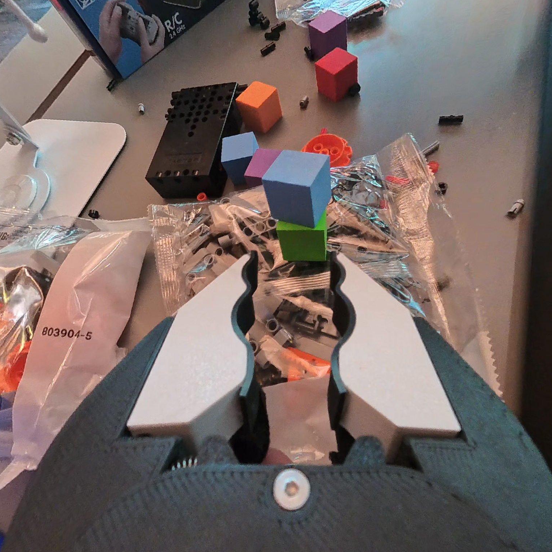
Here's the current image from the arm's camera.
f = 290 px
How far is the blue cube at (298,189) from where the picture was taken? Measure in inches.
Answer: 5.1
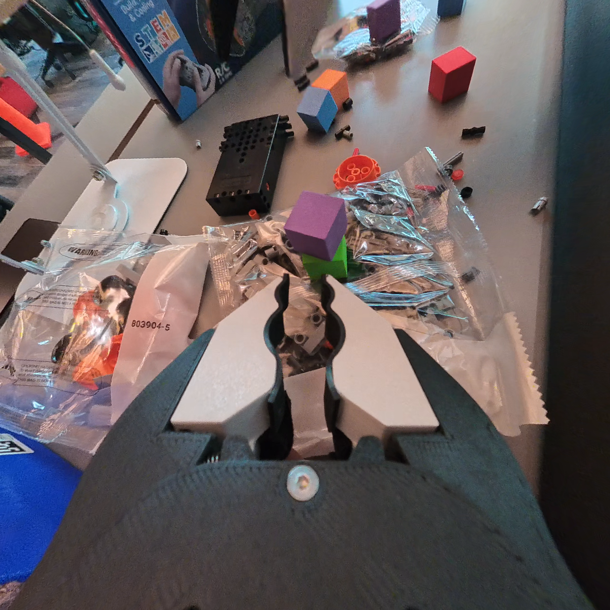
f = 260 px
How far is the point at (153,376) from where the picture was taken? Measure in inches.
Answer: 7.3
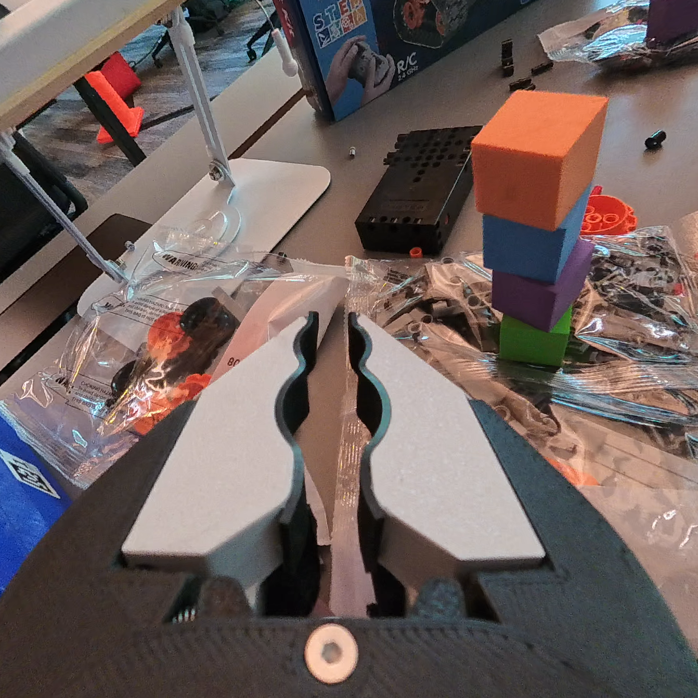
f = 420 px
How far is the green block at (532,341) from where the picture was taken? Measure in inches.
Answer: 6.9
